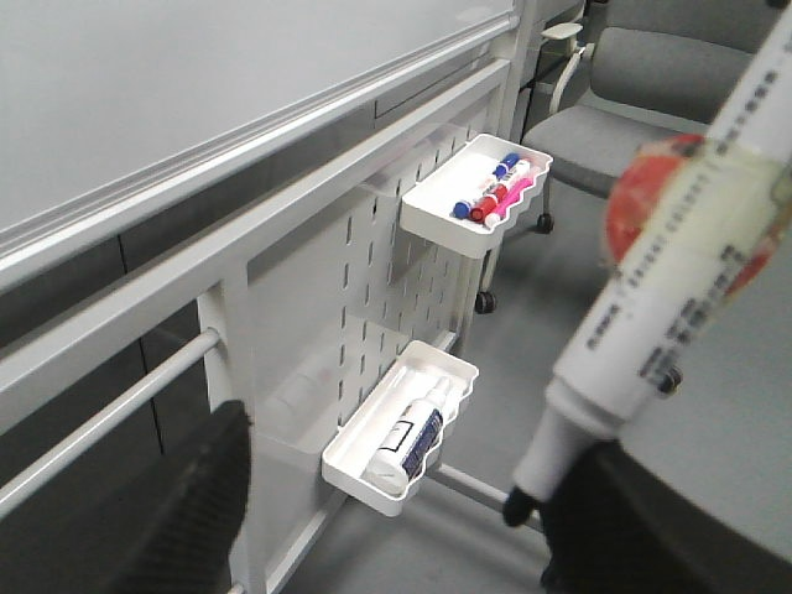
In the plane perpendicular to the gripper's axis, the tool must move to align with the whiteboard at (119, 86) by 10 cm to the left and 6 cm up.
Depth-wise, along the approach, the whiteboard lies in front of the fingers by 14 cm.
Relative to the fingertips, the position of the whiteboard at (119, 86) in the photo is higher.
